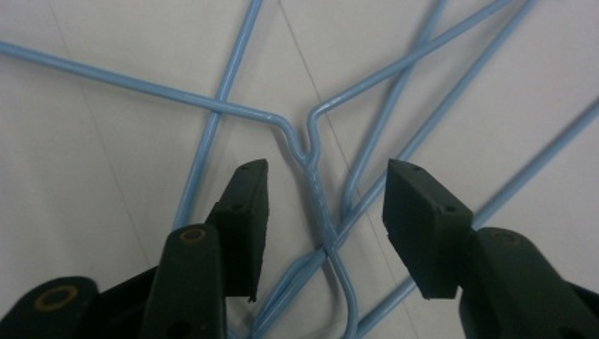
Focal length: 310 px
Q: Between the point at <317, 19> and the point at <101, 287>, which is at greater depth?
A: the point at <317, 19>
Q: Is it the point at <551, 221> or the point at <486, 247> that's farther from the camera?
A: the point at <551, 221>
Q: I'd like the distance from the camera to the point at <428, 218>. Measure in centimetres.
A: 7.1 cm
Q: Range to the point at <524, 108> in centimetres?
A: 15.4 cm
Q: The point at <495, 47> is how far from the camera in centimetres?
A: 15.3 cm
